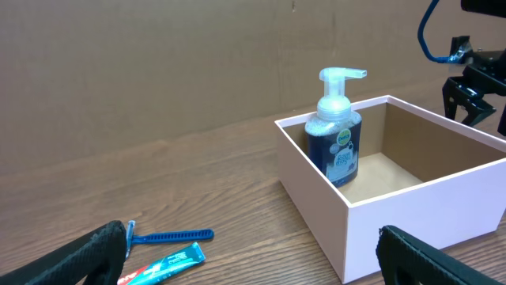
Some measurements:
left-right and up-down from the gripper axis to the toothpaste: left: 8 centimetres, then down: 17 centimetres
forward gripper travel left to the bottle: 22 centimetres
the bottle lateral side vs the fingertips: right
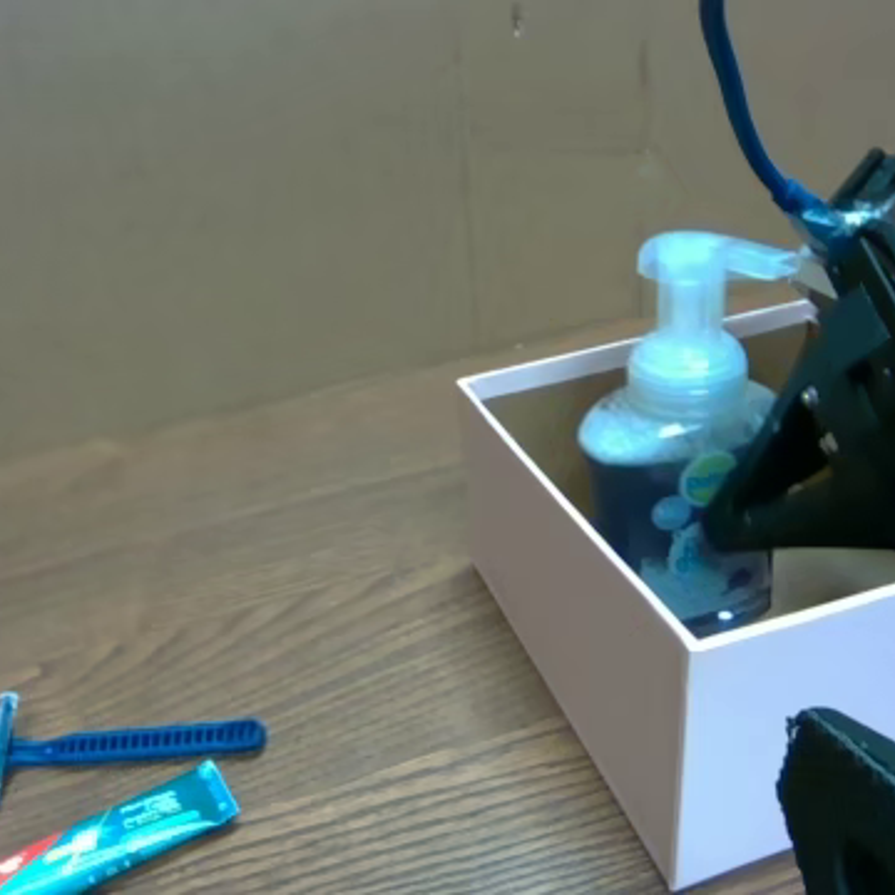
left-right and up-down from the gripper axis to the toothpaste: left: 11 centimetres, then down: 17 centimetres
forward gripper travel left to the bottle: 21 centimetres
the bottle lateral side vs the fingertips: right
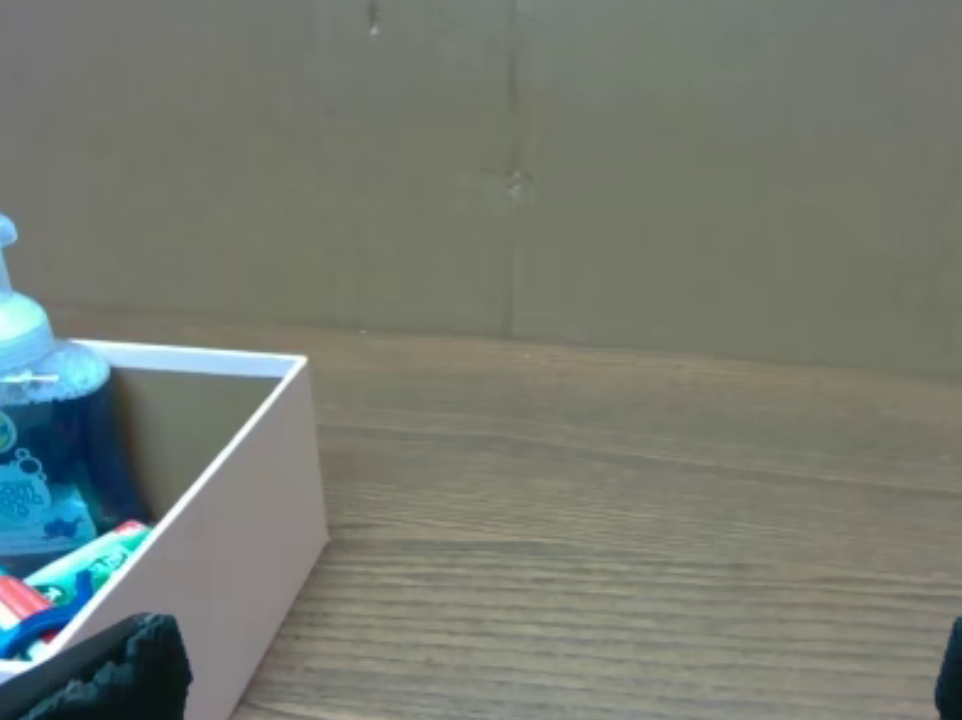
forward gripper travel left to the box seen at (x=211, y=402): 27 centimetres
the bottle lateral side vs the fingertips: left
